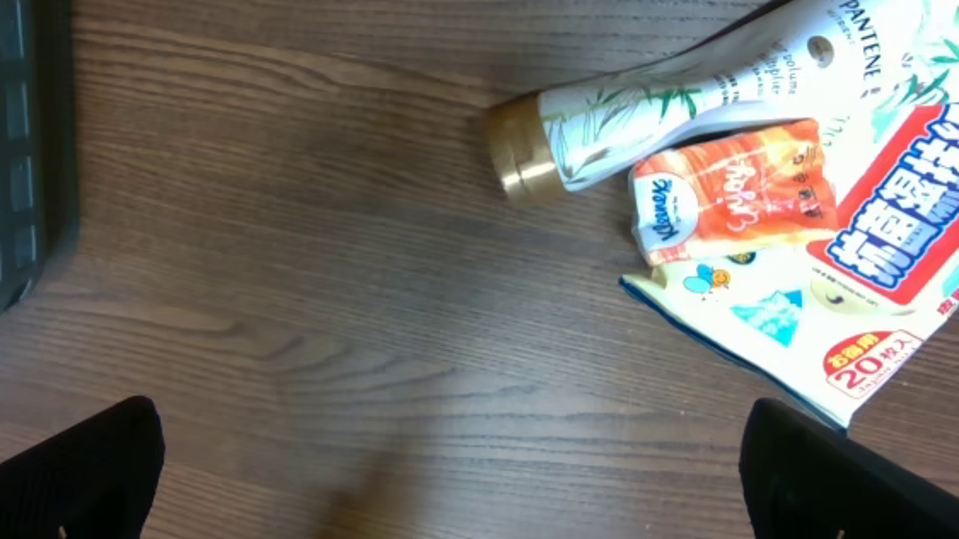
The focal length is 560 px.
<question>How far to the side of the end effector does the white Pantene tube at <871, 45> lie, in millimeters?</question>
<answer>Right: 156 millimeters.</answer>
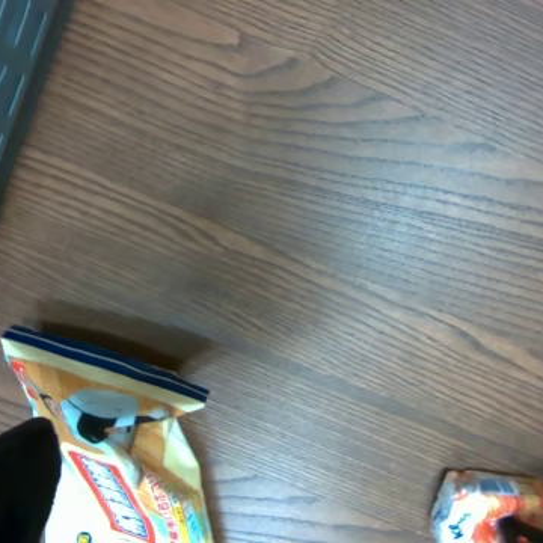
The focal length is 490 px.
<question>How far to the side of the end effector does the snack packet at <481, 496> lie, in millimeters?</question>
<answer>Right: 124 millimeters.</answer>
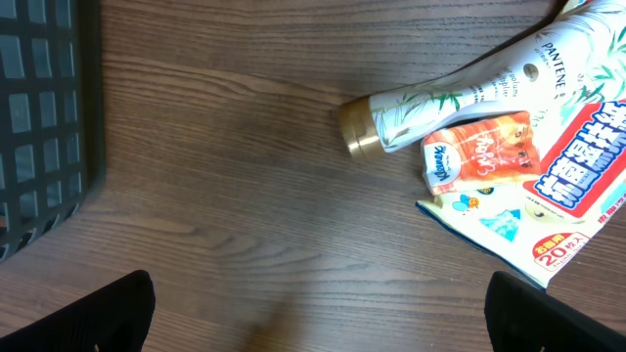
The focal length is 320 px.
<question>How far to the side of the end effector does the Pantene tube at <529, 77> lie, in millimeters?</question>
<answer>Right: 138 millimeters.</answer>
